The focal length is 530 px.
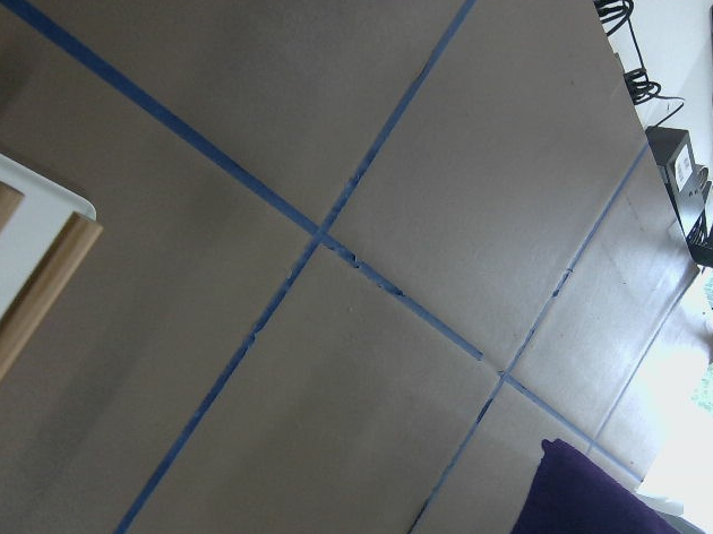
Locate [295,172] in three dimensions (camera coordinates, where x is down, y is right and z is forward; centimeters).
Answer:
(-7.7, -4.9, 43.1)

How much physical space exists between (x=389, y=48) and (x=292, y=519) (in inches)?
18.71

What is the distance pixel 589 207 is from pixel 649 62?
0.362 meters

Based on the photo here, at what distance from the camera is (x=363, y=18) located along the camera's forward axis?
0.426 metres

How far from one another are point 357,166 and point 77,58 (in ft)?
0.748

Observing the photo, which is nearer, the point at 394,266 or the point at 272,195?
the point at 272,195

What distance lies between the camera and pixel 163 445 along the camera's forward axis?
0.433 meters

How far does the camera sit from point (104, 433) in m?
0.398

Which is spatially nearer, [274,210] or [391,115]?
[274,210]

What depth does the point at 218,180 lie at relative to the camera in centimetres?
39.3

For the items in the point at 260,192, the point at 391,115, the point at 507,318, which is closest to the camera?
the point at 260,192

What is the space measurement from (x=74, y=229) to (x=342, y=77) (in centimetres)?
25.8

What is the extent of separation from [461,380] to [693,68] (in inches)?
31.48

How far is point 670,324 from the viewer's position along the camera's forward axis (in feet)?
3.442

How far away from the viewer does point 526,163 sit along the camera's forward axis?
0.610m

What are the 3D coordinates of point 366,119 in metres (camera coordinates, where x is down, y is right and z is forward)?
(-0.128, 0.008, 0.457)

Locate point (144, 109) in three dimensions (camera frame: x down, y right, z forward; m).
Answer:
(-0.104, -0.140, 0.348)

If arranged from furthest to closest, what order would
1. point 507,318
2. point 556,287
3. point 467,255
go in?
point 556,287, point 507,318, point 467,255

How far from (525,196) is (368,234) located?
23.7 cm

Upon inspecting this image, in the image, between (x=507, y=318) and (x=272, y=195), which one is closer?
(x=272, y=195)

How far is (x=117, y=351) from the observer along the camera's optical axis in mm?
386

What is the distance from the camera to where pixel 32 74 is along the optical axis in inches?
12.03

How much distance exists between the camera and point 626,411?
3.436ft
